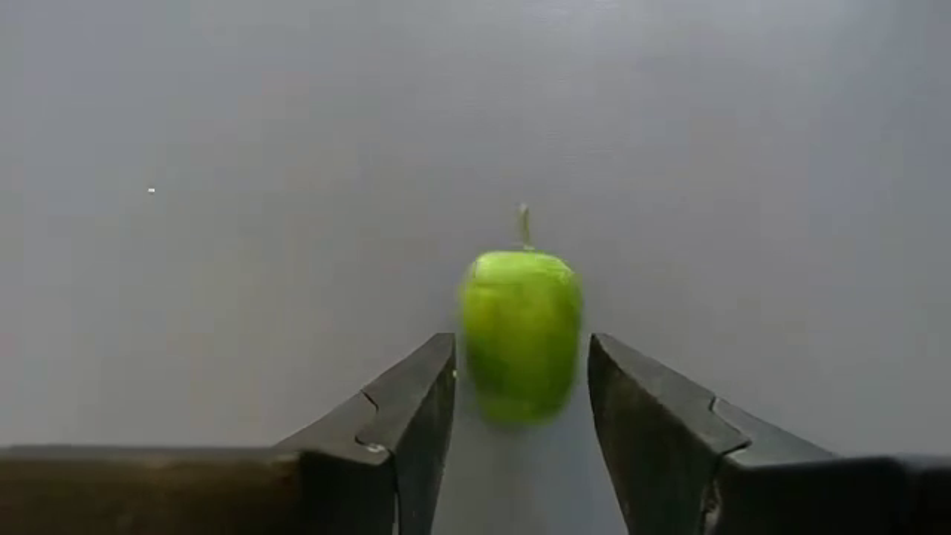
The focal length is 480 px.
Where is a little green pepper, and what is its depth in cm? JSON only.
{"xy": [519, 330], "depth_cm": 11.1}
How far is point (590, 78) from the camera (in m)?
0.158
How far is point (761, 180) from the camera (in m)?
0.160
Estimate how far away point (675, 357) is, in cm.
13.4
